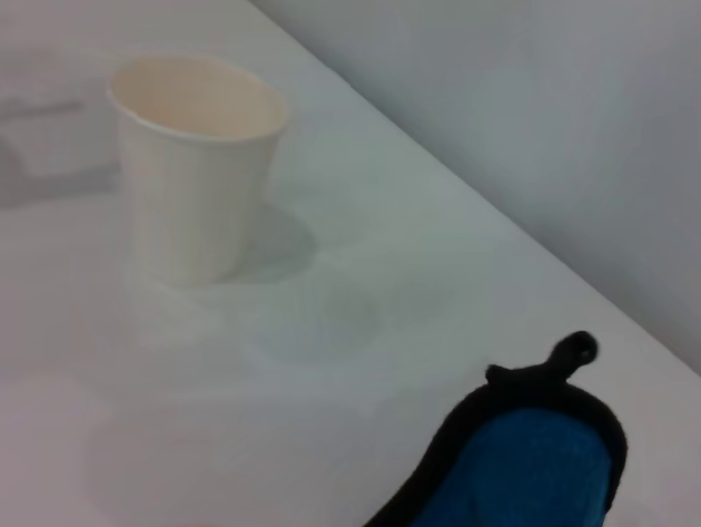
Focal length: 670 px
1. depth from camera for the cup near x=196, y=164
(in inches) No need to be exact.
Estimated at 10 inches.
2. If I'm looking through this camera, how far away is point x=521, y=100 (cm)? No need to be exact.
Somewhere near 43 centimetres.
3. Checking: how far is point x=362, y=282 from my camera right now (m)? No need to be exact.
Depth: 0.35 metres.
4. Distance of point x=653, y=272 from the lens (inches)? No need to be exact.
Its depth is about 15 inches.
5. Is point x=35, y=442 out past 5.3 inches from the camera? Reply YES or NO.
YES
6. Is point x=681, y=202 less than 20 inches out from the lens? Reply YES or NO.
YES
